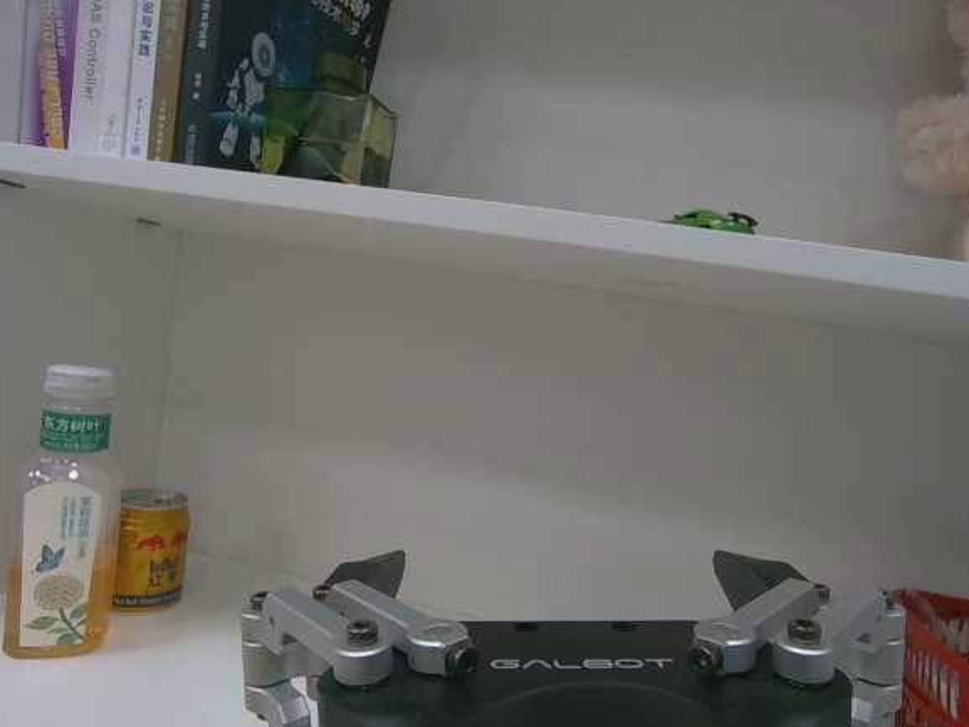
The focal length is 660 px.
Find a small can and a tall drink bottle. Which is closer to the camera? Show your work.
Small can: pixel (148, 548), depth ≈ 53.3 cm
Tall drink bottle: pixel (59, 512), depth ≈ 44.5 cm
Comparison: 44.5 < 53.3
Closer to the camera: tall drink bottle
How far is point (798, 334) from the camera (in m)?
0.565
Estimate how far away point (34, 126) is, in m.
0.482
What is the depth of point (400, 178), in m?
0.619
